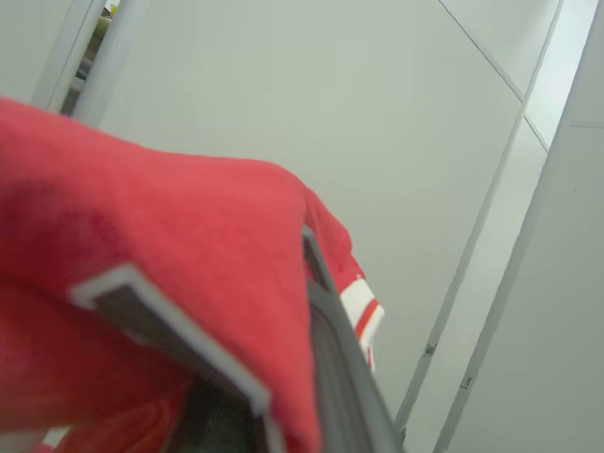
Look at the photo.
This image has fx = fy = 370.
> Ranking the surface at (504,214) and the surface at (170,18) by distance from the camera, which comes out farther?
surface at (504,214)
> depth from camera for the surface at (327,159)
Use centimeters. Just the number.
69.8
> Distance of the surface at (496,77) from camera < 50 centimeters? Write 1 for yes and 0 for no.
0
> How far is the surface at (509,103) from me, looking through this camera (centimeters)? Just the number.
101.8
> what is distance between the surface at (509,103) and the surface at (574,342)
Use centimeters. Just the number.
63.8
